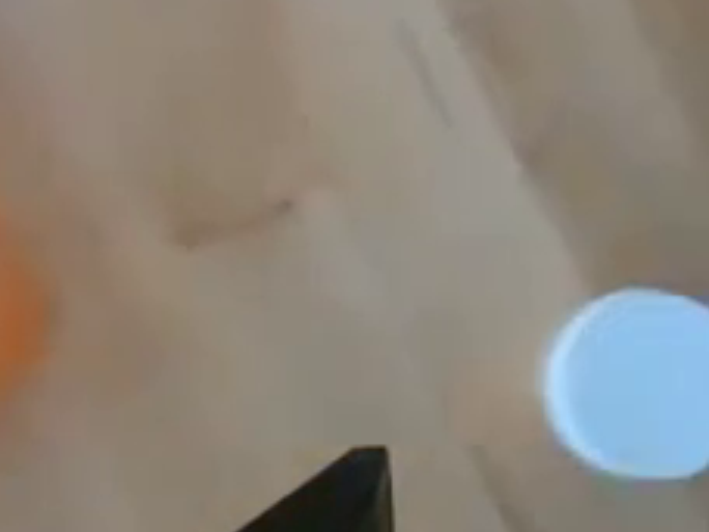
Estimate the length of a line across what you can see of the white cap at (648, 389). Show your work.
Actual span: about 3.7 cm
Edge pixels: (648, 290), (648, 477)
Span in pixels = 477 - 290 = 187 px
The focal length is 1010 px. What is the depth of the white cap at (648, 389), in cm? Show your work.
Depth = focal length * actual span / span in pixels = 1010 * 3.7 / 187 = 20.0 cm
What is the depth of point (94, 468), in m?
0.26
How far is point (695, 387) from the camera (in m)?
0.20
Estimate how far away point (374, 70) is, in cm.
26.7
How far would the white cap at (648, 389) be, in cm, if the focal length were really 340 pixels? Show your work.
Depth = focal length * actual span / span in pixels = 340 * 3.7 / 187 = 6.7 cm
